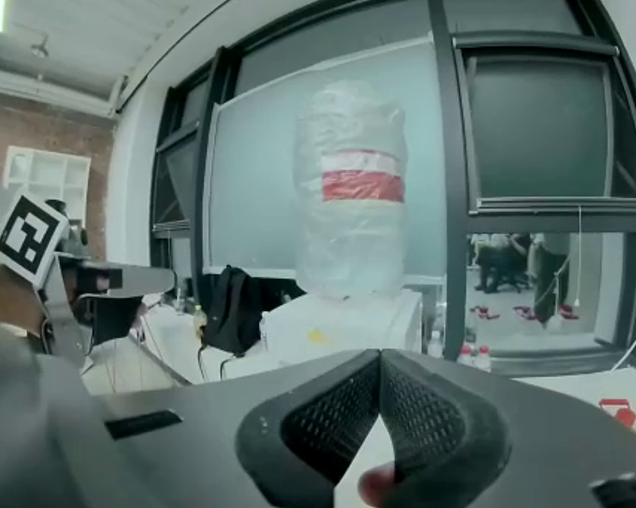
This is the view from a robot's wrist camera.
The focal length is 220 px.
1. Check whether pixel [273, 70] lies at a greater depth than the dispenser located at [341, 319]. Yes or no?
Yes
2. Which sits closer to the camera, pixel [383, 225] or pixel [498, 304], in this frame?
Pixel [383, 225] is the nearer one.
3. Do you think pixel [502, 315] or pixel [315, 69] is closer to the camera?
Pixel [502, 315] sits closer.
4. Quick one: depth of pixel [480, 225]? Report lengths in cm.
Approximately 69.3 centimetres.
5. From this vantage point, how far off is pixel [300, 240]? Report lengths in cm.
I'd say 48.5 centimetres.
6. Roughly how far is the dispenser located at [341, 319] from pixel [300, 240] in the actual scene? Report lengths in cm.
Estimated: 18.6 centimetres.
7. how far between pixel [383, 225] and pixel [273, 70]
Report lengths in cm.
Roughly 163.2 centimetres.
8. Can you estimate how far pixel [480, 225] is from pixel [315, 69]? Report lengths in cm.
They're about 127.0 centimetres apart.
